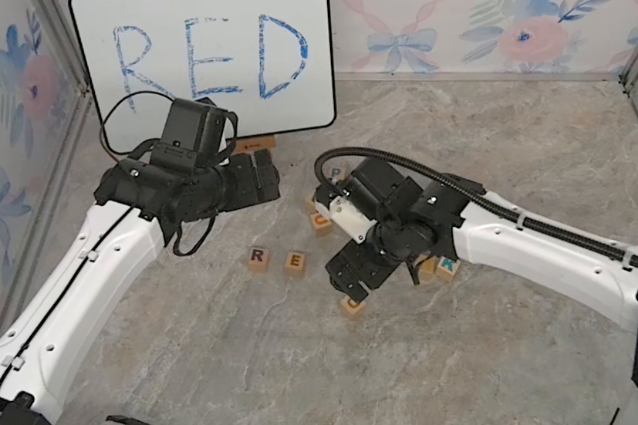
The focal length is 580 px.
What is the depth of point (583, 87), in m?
1.23
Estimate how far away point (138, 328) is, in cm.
89.5
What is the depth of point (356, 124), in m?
1.16
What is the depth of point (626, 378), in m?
0.85
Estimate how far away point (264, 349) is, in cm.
87.5
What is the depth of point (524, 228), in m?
0.55
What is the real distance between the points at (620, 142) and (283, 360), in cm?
76.6
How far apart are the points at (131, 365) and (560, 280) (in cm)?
64.2
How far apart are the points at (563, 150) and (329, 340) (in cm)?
59.1
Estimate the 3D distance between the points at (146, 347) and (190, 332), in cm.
6.8
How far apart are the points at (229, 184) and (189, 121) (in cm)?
12.5
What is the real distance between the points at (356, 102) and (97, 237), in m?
0.76
